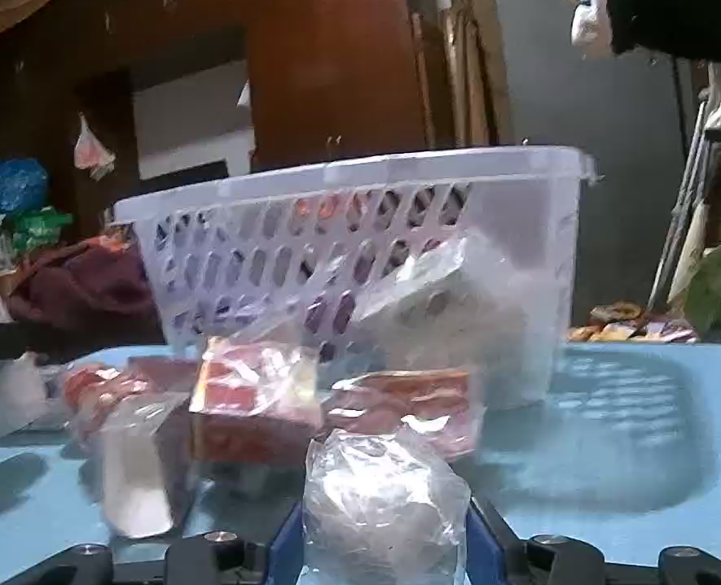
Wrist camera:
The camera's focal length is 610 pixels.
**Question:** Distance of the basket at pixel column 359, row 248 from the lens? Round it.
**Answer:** 1 foot

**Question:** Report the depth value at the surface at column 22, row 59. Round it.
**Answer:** 10 feet

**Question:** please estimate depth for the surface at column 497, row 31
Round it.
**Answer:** 8 feet

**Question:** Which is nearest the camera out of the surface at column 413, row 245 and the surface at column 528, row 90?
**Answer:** The surface at column 413, row 245

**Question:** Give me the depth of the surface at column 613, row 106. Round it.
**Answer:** 8 feet

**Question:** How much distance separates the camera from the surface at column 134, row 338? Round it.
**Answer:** 3 feet

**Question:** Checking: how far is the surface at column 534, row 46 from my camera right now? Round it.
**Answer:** 8 feet

